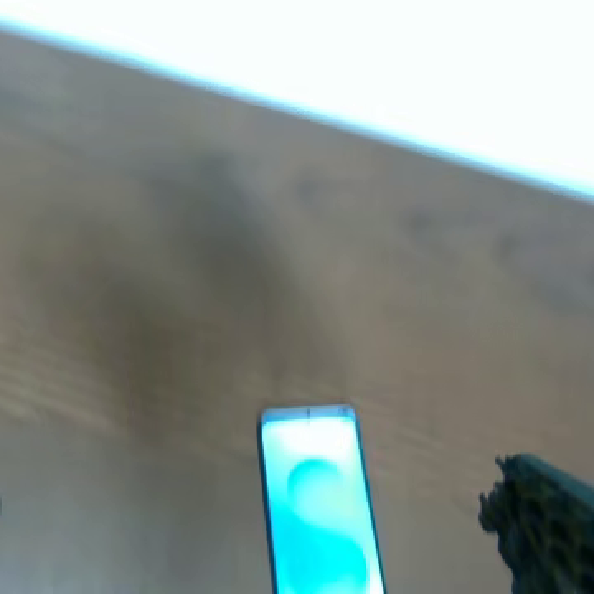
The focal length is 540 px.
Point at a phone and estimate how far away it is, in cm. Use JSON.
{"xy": [314, 469], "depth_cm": 37.7}
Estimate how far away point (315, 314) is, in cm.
44.3
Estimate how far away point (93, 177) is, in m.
0.456
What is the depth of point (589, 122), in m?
0.498
